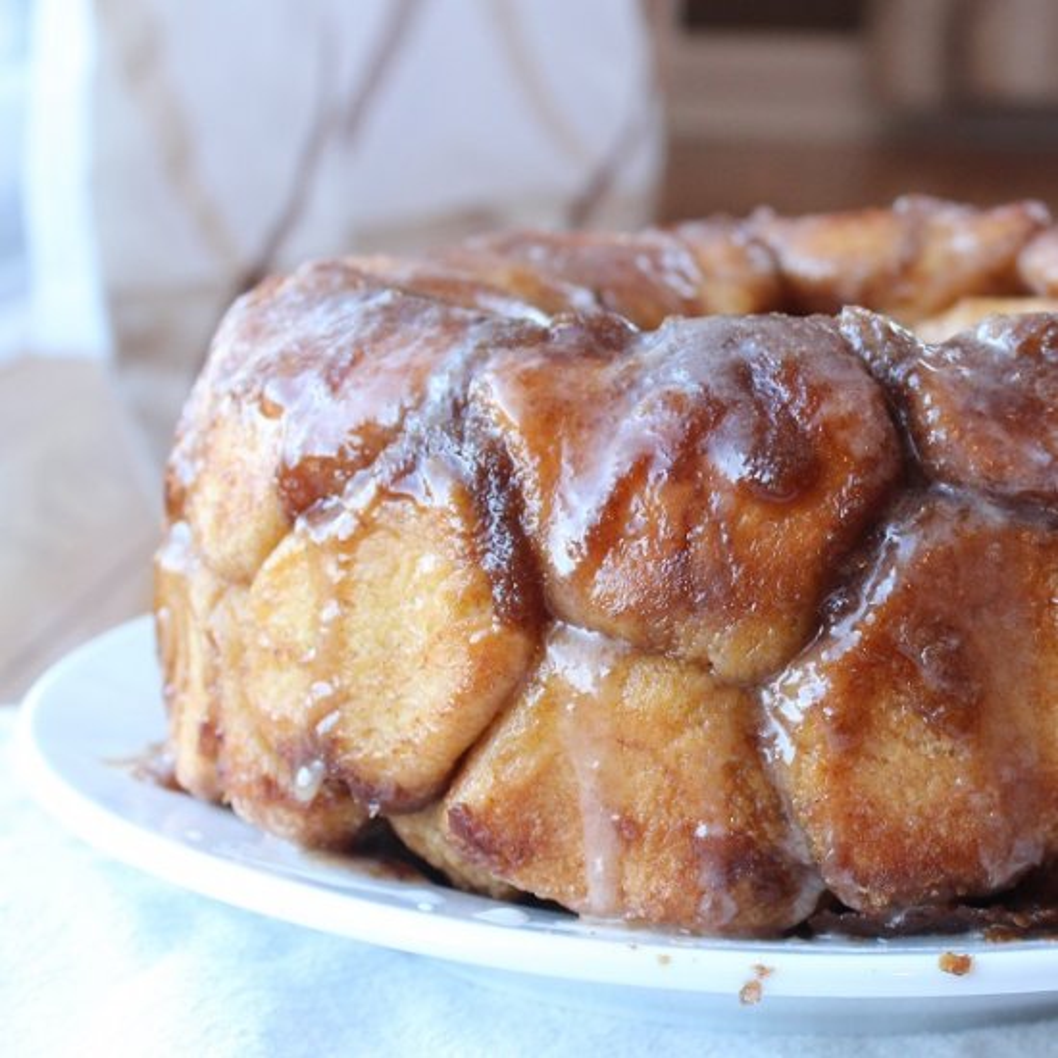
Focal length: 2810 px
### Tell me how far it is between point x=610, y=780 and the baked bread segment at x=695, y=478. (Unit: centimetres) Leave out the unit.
4.1

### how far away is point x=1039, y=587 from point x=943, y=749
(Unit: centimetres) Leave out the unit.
2.4

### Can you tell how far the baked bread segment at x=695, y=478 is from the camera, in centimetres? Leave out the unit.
35.6

